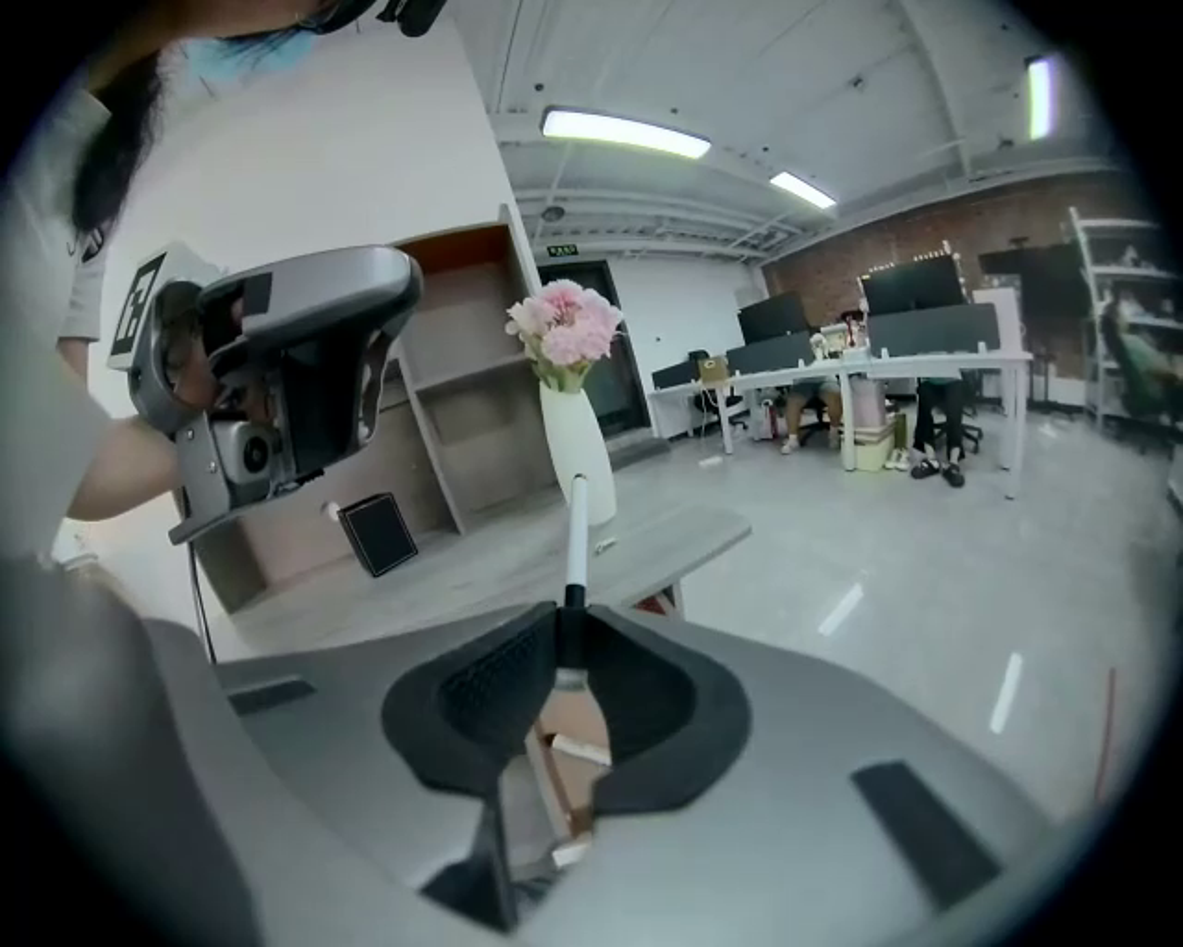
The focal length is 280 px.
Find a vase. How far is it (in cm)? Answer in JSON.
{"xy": [568, 418], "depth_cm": 34.1}
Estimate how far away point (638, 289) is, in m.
3.234
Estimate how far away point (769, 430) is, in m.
2.685
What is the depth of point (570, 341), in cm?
27.8
